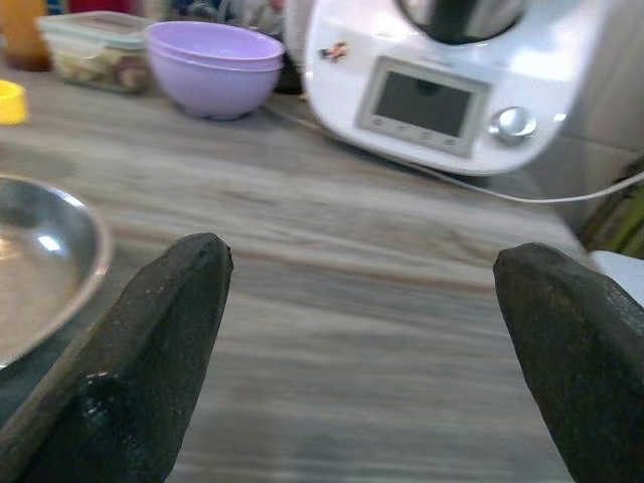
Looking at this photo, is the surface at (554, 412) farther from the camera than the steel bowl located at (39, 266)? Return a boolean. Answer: False
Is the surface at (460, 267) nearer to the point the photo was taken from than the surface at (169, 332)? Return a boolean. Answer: False
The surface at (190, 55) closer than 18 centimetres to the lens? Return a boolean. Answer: False
